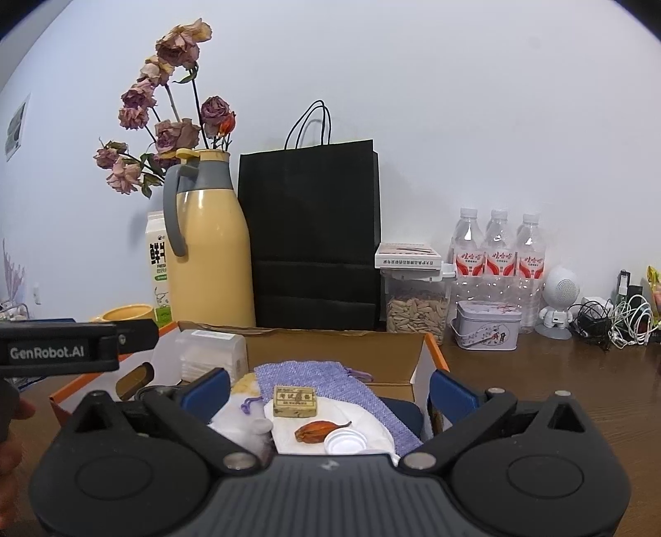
Measured in 3D, the distance from the point at [453, 192] to the point at [578, 274] is 32 cm.
From where the picture was taken, the point at [355, 448] is about 17 cm away.
The image puts the point at [427, 100] at a depth of 48 cm.
From the viewpoint of this photo, the point at [578, 274] is 49 cm away.
The straight-line distance between the point at [355, 448] and the point at [353, 98] is 60 cm.
The point at [353, 98] lies at roughly 52 cm from the camera.
